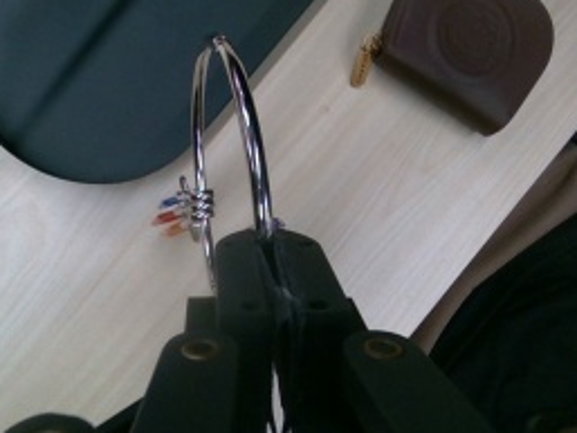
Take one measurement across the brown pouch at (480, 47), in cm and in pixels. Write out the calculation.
Physical size ≈ 10.7 cm
Opposite edges: (388, 12), (541, 71)
Size in the image = √((541 - 388)² + (71 - 12)²) = 164 px
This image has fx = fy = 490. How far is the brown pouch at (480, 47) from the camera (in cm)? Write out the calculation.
Depth = focal length × physical size / size in the image = 490 × 10.7 / 164 = 32.0 cm
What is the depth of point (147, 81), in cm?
30.2
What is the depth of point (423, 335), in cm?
39.1
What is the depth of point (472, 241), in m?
0.342
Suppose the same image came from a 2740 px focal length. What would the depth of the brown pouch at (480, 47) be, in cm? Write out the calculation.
Depth = focal length × physical size / size in the image = 2740 × 10.7 / 164 = 178.8 cm
